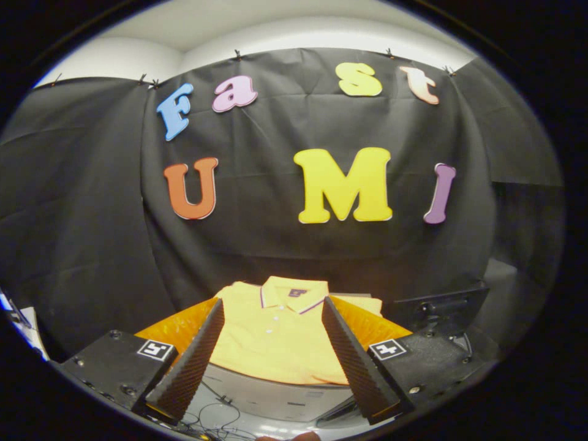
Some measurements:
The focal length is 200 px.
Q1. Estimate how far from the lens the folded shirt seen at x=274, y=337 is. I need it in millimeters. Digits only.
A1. 288

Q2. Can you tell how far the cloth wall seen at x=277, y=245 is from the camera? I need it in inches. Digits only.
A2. 31.9

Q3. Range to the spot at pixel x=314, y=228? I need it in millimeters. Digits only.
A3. 763

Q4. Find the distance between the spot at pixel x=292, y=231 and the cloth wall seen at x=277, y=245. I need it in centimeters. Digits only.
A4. 9.9

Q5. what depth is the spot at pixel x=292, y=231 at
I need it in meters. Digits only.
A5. 0.778

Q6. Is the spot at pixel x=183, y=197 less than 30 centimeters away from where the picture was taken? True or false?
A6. false

